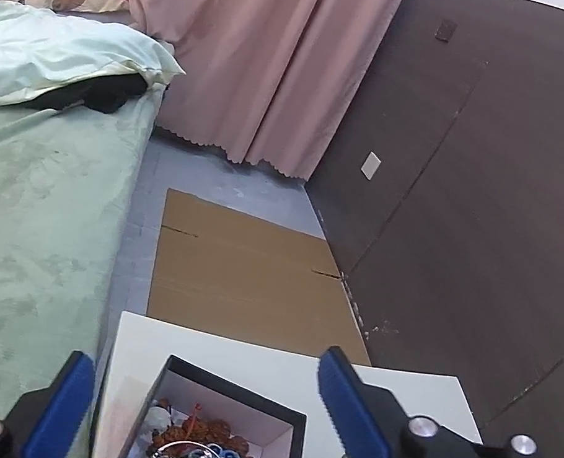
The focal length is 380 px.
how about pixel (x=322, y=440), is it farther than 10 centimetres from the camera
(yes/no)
yes
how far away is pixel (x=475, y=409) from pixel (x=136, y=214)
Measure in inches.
approximately 44.8 inches
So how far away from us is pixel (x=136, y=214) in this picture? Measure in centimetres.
approximately 117.2 centimetres
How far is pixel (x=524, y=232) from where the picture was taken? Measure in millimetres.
approximately 797 millimetres
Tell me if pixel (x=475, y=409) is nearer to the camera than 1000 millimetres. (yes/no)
yes
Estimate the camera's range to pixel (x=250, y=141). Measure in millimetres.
approximately 1688 millimetres
